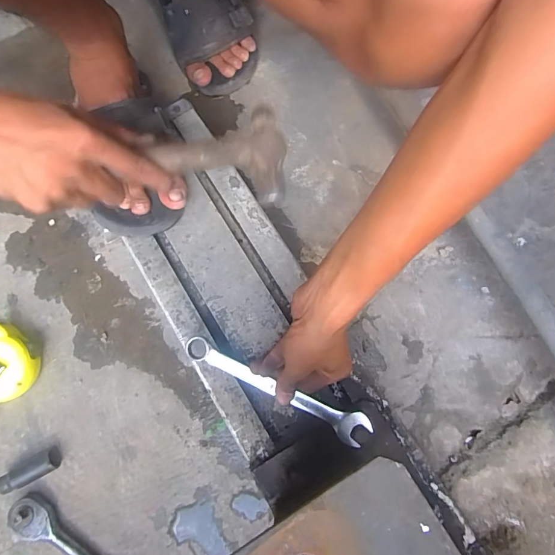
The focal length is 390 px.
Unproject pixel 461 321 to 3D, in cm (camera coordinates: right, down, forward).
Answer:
(22.1, 5.3, 47.1)

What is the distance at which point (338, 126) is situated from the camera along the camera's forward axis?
1.771 feet

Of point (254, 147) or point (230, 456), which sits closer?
point (254, 147)

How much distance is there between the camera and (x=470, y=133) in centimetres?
21.0

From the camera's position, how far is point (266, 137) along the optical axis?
34.9 centimetres

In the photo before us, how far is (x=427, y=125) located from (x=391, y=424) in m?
0.294

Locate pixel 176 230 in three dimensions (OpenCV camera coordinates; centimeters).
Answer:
(-11.7, -5.4, 45.8)

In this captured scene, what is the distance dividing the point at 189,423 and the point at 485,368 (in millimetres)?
351

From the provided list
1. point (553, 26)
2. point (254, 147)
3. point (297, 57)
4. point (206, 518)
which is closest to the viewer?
point (553, 26)

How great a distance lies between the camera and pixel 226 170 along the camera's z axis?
46.8cm

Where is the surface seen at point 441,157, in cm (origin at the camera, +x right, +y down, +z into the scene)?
(9.4, -6.8, 22.5)

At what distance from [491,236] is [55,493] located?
1.800 ft

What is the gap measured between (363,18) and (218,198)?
273mm

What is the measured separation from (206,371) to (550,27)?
14.91 inches

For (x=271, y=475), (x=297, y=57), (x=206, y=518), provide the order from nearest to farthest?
(x=271, y=475), (x=206, y=518), (x=297, y=57)

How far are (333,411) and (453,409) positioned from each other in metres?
0.157

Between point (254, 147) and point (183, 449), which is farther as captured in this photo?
point (183, 449)

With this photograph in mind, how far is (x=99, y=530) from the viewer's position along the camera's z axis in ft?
1.408

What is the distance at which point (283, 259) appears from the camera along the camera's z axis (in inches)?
17.54

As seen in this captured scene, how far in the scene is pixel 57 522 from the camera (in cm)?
42.1

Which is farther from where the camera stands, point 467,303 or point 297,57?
point 297,57

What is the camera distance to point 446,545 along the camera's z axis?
174 millimetres

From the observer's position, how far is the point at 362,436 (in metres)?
0.388
